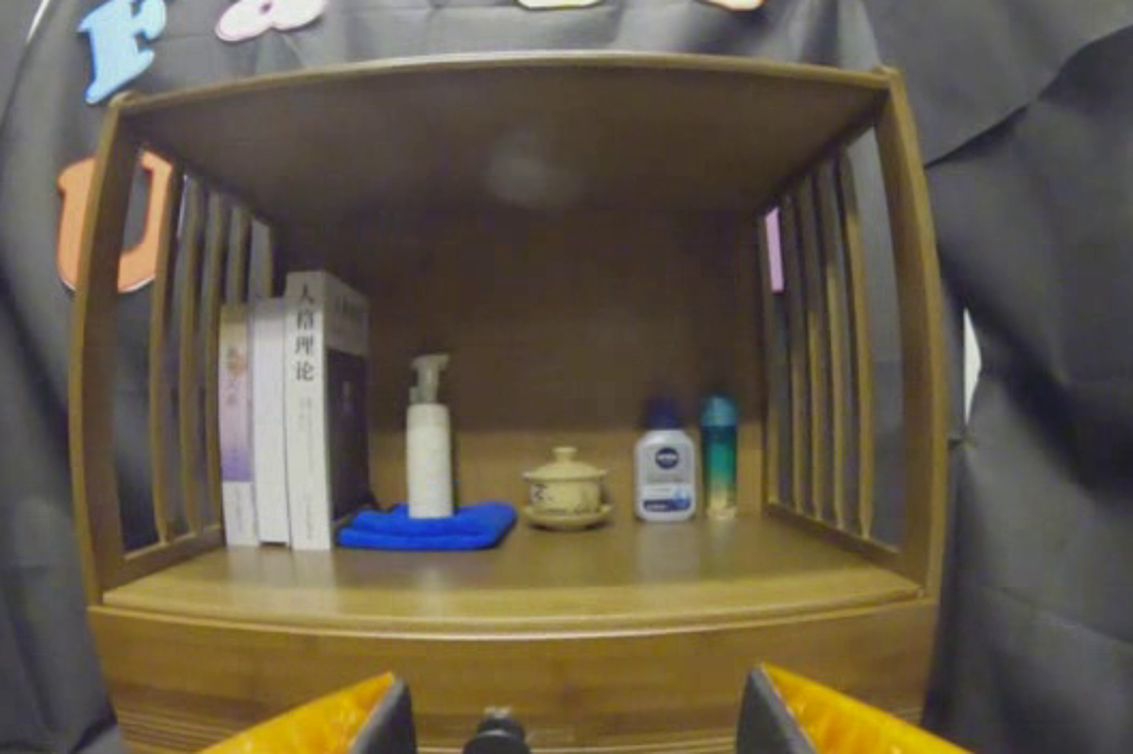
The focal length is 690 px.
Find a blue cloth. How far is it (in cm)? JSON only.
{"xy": [378, 530], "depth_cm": 56.3}
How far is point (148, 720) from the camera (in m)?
0.335
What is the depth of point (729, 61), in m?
0.385
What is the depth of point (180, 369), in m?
0.496
